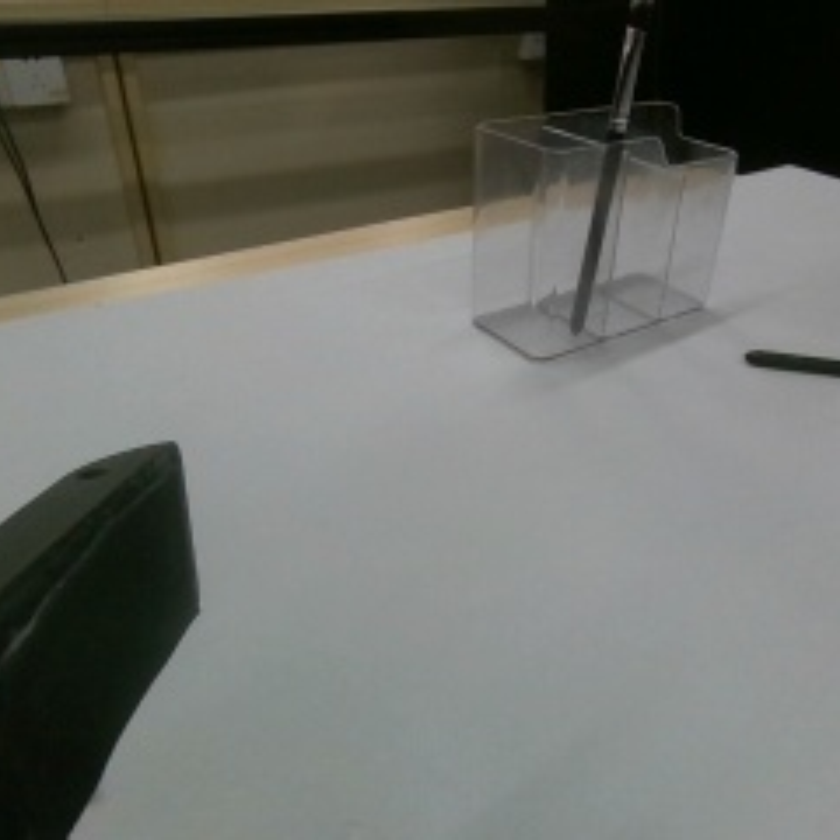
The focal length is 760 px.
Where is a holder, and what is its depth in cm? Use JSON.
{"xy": [540, 152], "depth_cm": 31.8}
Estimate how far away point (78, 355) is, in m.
0.359
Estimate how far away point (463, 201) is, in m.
1.840
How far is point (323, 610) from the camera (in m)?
0.231
